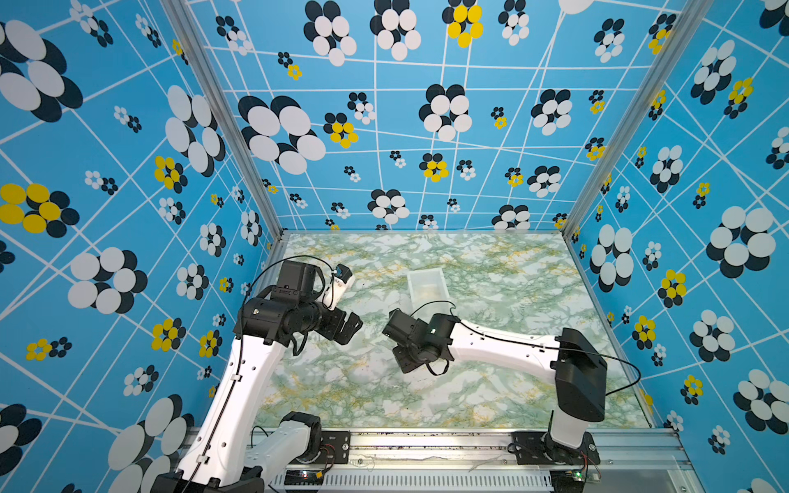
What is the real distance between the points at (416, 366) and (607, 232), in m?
0.806
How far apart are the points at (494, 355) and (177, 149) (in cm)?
84.8
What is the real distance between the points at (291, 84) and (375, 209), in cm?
49.7
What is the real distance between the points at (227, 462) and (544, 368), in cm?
44.8
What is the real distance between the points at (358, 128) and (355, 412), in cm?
82.8
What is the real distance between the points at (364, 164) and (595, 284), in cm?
92.3
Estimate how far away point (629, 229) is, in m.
0.938
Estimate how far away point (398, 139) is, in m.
0.967
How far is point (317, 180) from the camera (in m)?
1.086
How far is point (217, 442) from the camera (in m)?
0.381
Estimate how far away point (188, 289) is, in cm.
77.3
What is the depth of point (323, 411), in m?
0.810
